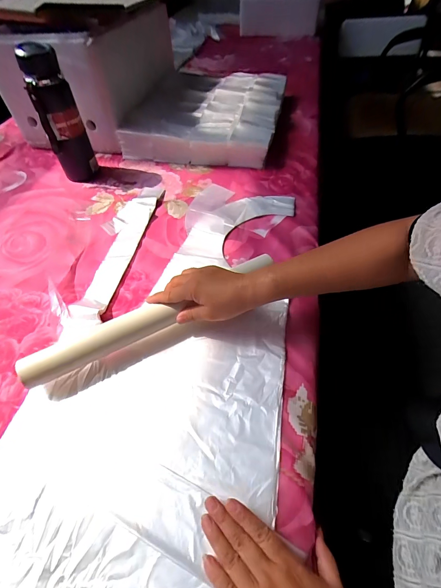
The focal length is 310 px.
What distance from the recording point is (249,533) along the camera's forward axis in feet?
0.915

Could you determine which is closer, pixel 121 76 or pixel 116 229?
pixel 116 229

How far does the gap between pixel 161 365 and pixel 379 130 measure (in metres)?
1.473

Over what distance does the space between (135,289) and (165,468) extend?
0.264 metres

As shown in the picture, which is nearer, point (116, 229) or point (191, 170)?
point (116, 229)

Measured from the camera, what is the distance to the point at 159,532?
0.295 metres

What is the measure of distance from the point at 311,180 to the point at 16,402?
66.2cm

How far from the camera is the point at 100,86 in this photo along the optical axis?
0.654m

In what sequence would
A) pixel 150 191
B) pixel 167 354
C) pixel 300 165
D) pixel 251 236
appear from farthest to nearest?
pixel 300 165, pixel 150 191, pixel 251 236, pixel 167 354

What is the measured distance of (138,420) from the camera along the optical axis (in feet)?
1.200

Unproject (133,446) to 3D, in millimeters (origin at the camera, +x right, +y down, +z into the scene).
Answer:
(-97, 171, 348)

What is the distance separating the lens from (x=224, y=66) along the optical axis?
1.280 metres

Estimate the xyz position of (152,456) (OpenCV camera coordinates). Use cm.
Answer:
(-7.4, 17.8, 33.8)

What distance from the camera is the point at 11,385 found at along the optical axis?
1.289ft

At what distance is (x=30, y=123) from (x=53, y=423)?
692mm

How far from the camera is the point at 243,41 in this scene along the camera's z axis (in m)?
1.299

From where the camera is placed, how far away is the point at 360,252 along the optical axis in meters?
0.349

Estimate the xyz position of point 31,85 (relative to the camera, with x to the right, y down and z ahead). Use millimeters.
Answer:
(-330, -364, 547)

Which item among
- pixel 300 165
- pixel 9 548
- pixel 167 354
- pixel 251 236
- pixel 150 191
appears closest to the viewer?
pixel 9 548

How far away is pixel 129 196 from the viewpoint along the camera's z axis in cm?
64.9

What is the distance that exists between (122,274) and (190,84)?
2.121ft

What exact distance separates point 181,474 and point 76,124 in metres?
0.640

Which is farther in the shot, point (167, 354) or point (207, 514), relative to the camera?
point (167, 354)
